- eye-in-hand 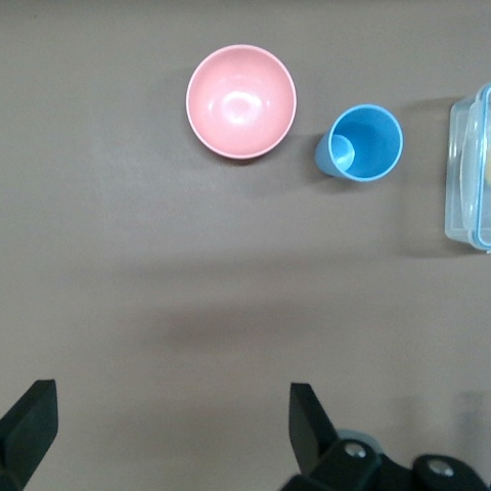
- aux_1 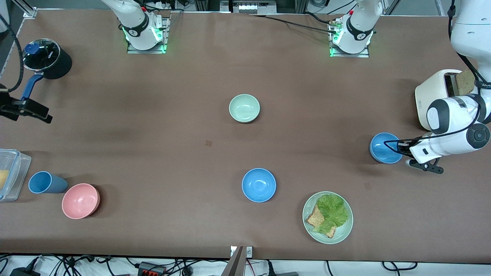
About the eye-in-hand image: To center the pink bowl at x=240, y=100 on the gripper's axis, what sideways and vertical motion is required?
64 millimeters to the right, then 210 millimeters up

